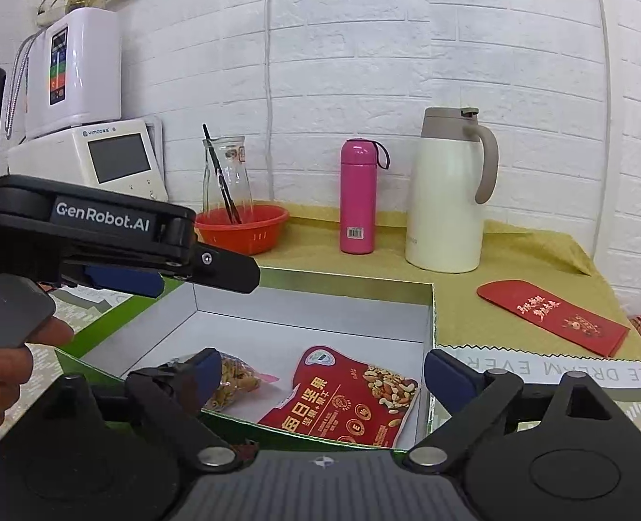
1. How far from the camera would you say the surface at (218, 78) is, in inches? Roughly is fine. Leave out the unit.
27
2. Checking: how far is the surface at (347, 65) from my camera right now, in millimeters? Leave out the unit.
603
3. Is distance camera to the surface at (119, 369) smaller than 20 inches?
Yep
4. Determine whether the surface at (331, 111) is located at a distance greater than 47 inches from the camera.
Nope
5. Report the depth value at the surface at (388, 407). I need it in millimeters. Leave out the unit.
264
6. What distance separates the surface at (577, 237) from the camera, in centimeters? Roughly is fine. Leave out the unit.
56
